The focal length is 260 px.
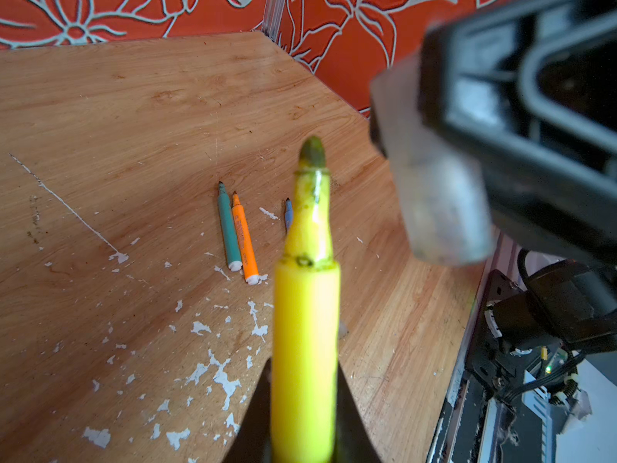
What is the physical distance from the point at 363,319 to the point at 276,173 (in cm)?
23.4

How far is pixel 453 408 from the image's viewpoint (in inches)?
12.14

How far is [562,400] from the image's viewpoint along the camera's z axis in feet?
1.202

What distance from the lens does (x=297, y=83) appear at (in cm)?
57.6

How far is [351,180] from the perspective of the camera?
458 millimetres

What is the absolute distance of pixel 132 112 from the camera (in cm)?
36.3

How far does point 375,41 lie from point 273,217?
49.5 centimetres

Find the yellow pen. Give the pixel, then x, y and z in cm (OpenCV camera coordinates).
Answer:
[307, 321], at (0.0, 1.7, 5.4)

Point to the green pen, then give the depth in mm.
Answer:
[229,229], 306 mm

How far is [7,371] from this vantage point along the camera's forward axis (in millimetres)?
188

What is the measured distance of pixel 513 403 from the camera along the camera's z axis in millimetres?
334

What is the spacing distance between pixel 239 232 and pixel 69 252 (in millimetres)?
166

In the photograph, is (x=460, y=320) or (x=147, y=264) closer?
(x=147, y=264)

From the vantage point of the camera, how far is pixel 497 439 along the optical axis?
30.6 centimetres

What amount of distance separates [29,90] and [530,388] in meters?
0.736

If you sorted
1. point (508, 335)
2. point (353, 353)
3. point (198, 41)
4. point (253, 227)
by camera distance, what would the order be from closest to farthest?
point (353, 353), point (253, 227), point (508, 335), point (198, 41)

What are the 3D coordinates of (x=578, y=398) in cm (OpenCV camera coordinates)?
(36.1, 21.0, 37.4)

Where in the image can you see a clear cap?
[436, 200]

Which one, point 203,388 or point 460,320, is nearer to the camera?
point 203,388

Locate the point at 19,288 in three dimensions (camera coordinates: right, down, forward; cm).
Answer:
(-25.1, 4.6, 21.5)
